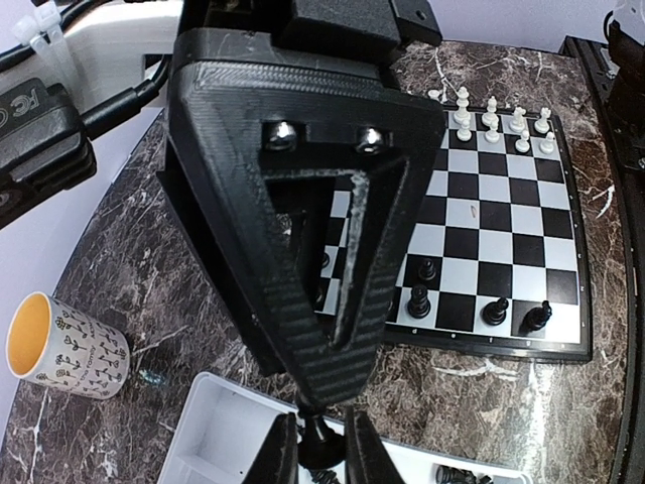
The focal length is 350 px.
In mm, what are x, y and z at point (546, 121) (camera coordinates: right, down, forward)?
(261, -137, 312)

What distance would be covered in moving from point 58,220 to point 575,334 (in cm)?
67.4

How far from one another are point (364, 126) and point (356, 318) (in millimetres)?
44

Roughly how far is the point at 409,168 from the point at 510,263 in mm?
237

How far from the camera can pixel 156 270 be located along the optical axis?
385 millimetres

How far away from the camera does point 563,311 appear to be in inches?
9.08

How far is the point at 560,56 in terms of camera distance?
39.2cm

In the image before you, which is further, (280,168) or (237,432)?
(237,432)

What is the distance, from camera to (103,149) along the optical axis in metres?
0.51

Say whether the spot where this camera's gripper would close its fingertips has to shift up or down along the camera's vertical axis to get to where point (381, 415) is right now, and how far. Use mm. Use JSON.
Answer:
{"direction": "down", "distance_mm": 84}

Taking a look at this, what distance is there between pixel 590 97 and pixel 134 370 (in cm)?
67.2

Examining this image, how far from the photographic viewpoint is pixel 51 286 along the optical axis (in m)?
0.45

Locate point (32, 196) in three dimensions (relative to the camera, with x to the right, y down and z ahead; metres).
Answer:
(-0.086, -0.014, 0.081)

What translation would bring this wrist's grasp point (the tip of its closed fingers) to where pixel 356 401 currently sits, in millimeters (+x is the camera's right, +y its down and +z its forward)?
(32, 75, 169)

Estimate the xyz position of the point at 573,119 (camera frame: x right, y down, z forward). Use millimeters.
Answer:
(328, -156, 333)

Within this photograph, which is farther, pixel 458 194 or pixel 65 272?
pixel 65 272

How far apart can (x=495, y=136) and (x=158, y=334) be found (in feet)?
1.38

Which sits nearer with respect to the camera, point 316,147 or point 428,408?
point 316,147

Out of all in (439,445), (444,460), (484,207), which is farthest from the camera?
(484,207)

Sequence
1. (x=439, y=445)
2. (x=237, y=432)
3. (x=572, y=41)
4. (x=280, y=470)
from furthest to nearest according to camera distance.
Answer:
(x=572, y=41) > (x=237, y=432) > (x=439, y=445) > (x=280, y=470)

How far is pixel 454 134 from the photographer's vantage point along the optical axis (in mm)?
345

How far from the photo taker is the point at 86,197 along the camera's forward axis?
1.623 ft

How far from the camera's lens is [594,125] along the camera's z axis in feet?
1.05

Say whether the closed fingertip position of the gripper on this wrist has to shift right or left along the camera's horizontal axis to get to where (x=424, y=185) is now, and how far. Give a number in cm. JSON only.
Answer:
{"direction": "right", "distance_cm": 2.5}

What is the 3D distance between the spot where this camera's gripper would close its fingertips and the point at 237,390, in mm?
179

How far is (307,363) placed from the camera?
7.5 cm

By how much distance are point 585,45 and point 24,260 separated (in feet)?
3.19
